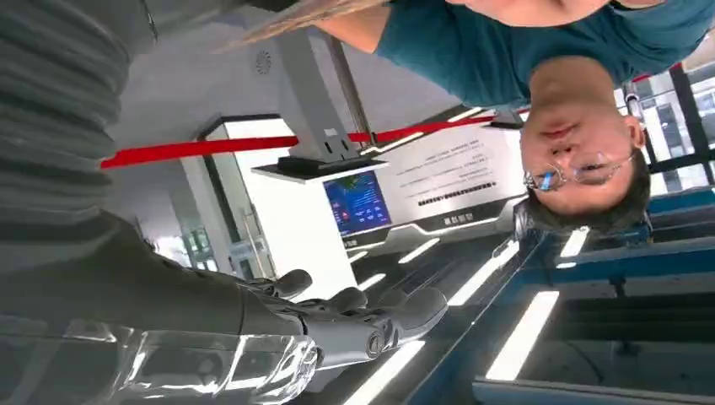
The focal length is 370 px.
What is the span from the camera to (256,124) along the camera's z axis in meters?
3.554

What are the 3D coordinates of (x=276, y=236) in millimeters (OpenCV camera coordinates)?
(-751, 289, 3374)

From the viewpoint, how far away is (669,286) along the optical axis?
3091 millimetres

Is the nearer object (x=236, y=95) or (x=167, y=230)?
(x=236, y=95)

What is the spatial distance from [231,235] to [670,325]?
376.7 centimetres

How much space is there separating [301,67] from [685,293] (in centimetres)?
337.5

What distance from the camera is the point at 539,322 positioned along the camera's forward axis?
9.577ft

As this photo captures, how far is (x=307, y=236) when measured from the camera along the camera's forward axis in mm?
3624

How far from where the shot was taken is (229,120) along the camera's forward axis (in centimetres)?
337.4

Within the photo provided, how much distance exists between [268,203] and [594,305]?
3005 millimetres

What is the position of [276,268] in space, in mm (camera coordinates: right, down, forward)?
(-742, 573, 3294)

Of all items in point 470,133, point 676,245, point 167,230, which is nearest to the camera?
point 676,245

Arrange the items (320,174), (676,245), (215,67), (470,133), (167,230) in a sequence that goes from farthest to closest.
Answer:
(470,133)
(167,230)
(676,245)
(215,67)
(320,174)

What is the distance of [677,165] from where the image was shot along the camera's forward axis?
5.239 metres

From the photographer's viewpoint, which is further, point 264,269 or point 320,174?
point 264,269

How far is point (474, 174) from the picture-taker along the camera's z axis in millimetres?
6461

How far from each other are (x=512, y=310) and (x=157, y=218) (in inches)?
155.48

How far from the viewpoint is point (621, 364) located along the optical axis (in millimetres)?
2682

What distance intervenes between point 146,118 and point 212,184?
3.045ft

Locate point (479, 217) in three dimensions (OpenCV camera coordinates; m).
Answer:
(2.109, 0.208, 6.350)

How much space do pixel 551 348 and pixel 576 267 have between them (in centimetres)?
96.8

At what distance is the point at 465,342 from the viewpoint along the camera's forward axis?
290.0cm

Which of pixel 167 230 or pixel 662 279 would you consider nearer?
pixel 662 279
